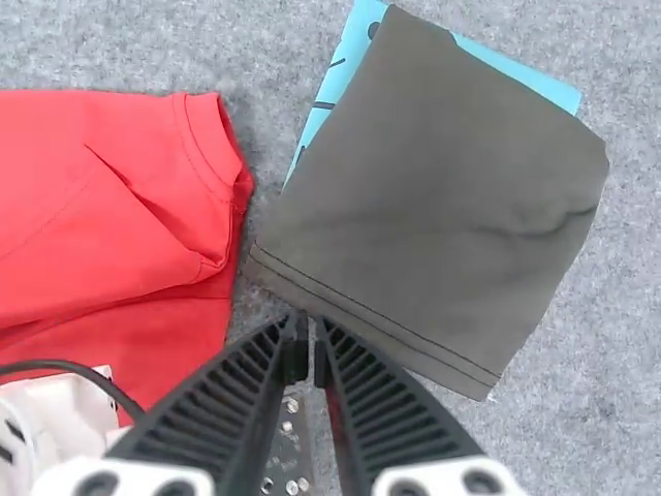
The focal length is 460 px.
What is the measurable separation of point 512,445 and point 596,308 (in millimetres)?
115

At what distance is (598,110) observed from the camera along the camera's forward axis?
0.351 m

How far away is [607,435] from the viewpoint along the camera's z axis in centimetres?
33.0

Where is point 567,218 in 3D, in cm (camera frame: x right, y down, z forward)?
(12.8, -1.7, 26.3)

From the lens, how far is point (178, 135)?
0.837 ft

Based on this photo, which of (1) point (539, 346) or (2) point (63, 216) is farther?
(1) point (539, 346)

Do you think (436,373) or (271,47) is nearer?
(436,373)

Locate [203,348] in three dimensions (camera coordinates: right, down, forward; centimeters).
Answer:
(-8.1, 5.9, 27.6)

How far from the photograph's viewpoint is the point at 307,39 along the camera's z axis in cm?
30.8

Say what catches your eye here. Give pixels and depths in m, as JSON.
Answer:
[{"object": "grey shirt", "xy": [435, 227], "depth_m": 0.256}]

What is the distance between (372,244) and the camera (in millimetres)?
252

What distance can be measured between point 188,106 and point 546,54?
0.857 feet

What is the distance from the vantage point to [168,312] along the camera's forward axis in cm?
26.9

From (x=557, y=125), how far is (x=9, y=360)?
0.326 meters

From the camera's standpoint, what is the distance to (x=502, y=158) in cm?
26.1

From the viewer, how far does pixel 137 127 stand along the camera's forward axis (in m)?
0.256

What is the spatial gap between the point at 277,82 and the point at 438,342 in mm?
191

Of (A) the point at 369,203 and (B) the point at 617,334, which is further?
(B) the point at 617,334
